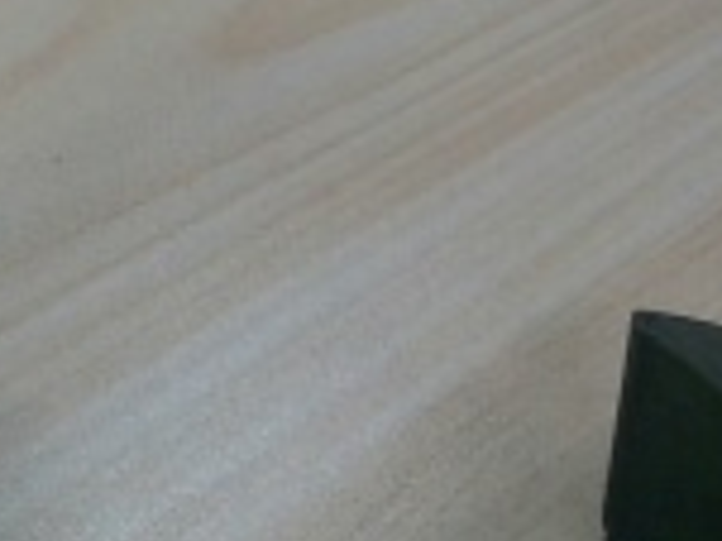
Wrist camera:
Input: What is the depth value of the point at 174,160?
A: 0.065 m B: 0.017 m C: 0.033 m D: 0.129 m
Output: D
Input: Compute the depth of the point at 145,294 in camera coordinates.
A: 0.119 m B: 0.674 m C: 0.378 m D: 0.212 m
Output: A
Input: What depth does the camera see the point at 227,241 at?
A: 0.555 m B: 0.263 m C: 0.124 m
Output: C
Input: distance camera the point at 102,184
A: 0.125 m B: 0.085 m
Output: A
Input: Who is nearer to the camera, the point at 35,409 or the point at 298,31?
A: the point at 35,409 B: the point at 298,31
Output: A
Input: What depth would a depth sensor at the camera report for the point at 83,462?
A: 0.494 m B: 0.230 m C: 0.107 m
Output: C
Input: Distance of the point at 174,160 relative to the point at 35,409?
A: 0.021 m B: 0.037 m C: 0.066 m
Output: B
